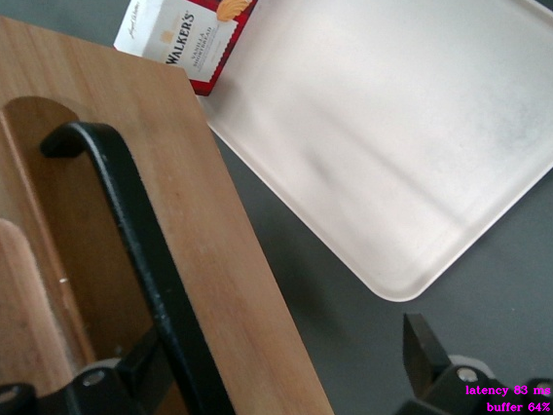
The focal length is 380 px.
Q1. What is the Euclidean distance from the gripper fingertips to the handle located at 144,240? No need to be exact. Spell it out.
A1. Sixty-seven millimetres.

